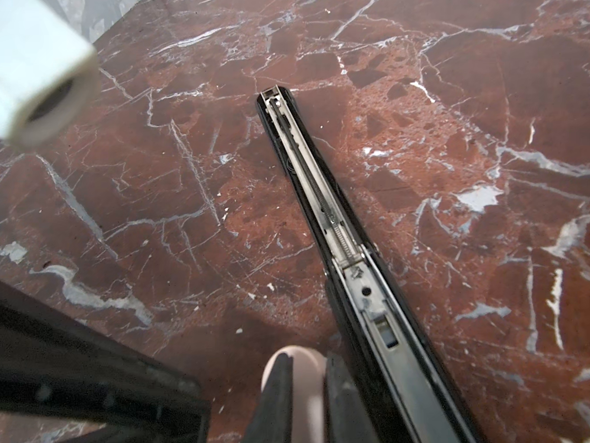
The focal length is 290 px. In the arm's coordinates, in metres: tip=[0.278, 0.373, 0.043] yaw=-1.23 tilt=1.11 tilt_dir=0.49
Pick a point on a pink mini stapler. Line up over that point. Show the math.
Pink mini stapler: pixel (308, 379)
Where the gripper would land: (305, 369)
Offset right in the image ≈ 0.001 m
Offset up in the image ≈ -0.003 m
Image right, in the arm's axes = (cos(yaw), sin(yaw)) = (cos(-1.23), sin(-1.23)) = (0.334, -0.942)
Image up, in the arm's axes = (-sin(yaw), cos(yaw)) = (0.942, 0.334)
Move = offset right × image right + offset up × image up = 0.001 × (0.334, -0.942) + (-0.003) × (0.942, 0.334) = (-0.002, -0.002) m
New position = tip + move = (0.278, 0.373) + (-0.002, -0.002) = (0.276, 0.371) m
Length of the move = √((-0.002)² + (-0.002)²) = 0.003 m
Lined up to begin with (within 0.02 m)? 0.003 < 0.02, so yes
